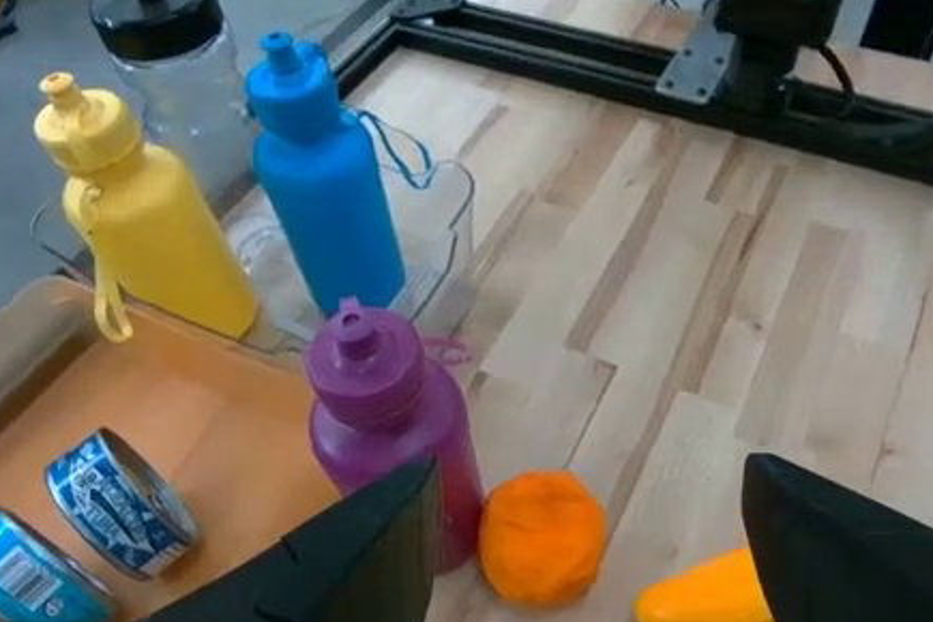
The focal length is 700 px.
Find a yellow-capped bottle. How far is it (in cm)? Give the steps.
Position in the image: (144, 221)
Edge pixels: (83, 236), (194, 181)
Apparent size = √((194 - 83)² + (236 - 181)²) = 124 px
True size ≈ 6.9 cm
Depth = focal length × true size / apparent size = 700 × 6.9 / 124 = 39.0 cm
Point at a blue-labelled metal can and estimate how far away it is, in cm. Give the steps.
Position in the image: (129, 515)
Edge pixels: (71, 451), (172, 562)
Apparent size = √((172 - 71)² + (562 - 451)²) = 150 px
True size ≈ 7.9 cm
Depth = focal length × true size / apparent size = 700 × 7.9 / 150 = 36.9 cm
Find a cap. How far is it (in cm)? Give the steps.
Position in the image: (153, 11)
Edge pixels: (91, 13), (221, 13)
Apparent size = 221 - 91 = 130 px
True size ≈ 6.7 cm
Depth = focal length × true size / apparent size = 700 × 6.7 / 130 = 36.1 cm
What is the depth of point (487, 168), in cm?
60.9
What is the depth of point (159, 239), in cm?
40.7
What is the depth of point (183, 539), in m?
0.380
